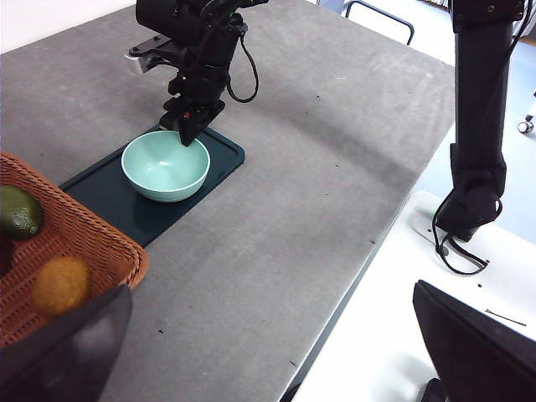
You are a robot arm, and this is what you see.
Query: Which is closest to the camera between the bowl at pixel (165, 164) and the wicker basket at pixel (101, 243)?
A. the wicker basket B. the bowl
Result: A
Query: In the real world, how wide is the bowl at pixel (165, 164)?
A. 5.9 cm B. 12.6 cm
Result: B
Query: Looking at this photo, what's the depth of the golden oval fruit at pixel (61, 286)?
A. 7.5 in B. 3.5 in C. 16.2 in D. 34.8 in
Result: C
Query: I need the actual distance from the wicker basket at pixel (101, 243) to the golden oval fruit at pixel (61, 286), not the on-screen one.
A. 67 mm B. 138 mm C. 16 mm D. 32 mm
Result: A
